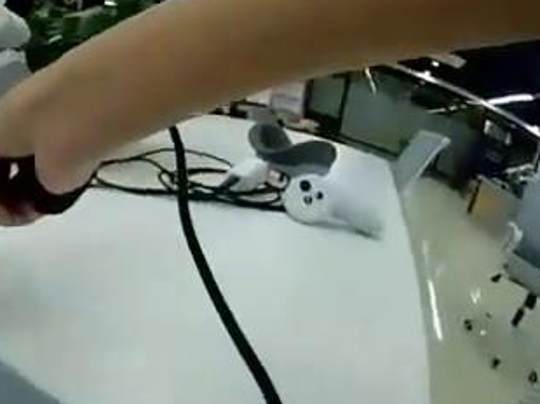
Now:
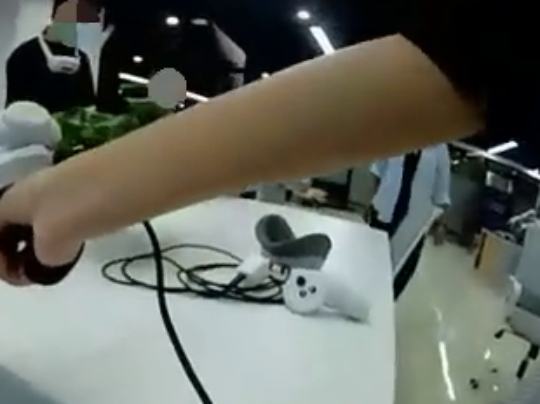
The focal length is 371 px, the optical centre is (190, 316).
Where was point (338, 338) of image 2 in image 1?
[347, 252]
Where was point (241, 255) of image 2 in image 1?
[232, 160]
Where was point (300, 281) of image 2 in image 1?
[304, 186]
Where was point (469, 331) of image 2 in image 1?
[460, 272]
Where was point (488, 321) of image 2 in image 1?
[483, 264]
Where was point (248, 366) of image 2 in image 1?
[245, 276]
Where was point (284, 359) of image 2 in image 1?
[290, 270]
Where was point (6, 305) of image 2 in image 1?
out of view
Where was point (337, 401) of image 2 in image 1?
[358, 325]
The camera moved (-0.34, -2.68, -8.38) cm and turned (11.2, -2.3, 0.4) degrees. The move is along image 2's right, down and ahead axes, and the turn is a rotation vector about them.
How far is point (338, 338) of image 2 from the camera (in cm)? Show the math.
Match in image 1: (347, 252)
Lens distortion: too large to triangulate
Depth by eye ≈ 46.3 cm
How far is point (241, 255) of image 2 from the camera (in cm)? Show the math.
Match in image 1: (232, 160)
Lens distortion: too large to triangulate
Depth by eye ≈ 77.2 cm
